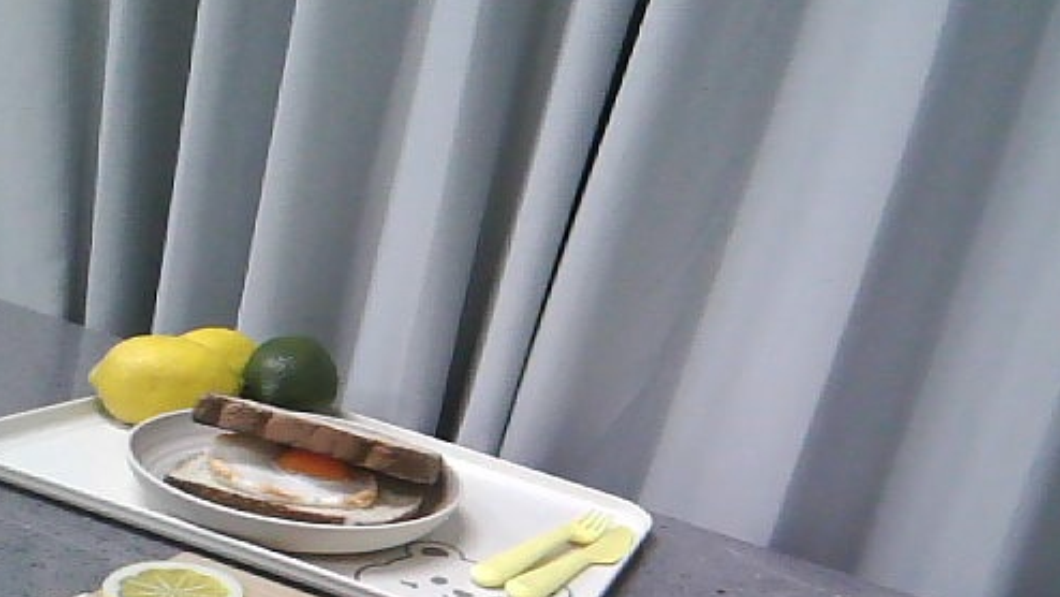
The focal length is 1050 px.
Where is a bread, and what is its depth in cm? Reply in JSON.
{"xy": [327, 434], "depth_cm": 61.9}
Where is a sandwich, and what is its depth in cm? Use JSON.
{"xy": [277, 464], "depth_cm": 62.6}
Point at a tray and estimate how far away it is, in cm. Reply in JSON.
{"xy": [63, 449], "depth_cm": 64.8}
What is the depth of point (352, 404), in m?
0.88
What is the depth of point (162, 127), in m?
0.91
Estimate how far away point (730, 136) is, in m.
0.80
